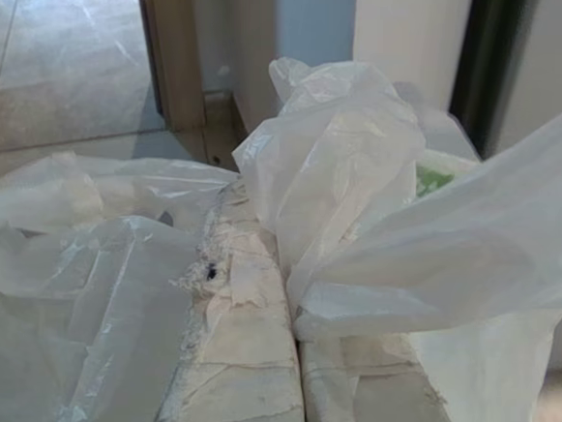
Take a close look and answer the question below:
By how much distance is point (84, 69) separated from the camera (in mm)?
1471

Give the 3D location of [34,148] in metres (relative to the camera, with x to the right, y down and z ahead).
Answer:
(-0.505, -0.127, 1.237)

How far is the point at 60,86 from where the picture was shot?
1.413 meters

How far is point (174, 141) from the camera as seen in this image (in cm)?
125.2

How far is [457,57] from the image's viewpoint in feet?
1.782

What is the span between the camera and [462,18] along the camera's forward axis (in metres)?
0.519

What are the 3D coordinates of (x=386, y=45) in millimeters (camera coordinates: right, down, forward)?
(83, -133, 521)

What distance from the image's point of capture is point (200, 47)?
3.882ft

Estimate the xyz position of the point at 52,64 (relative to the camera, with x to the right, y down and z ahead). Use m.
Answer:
(-0.559, -0.356, 1.489)

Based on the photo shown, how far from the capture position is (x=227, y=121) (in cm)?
128.5

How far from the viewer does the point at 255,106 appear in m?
1.032

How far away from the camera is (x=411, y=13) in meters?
0.506
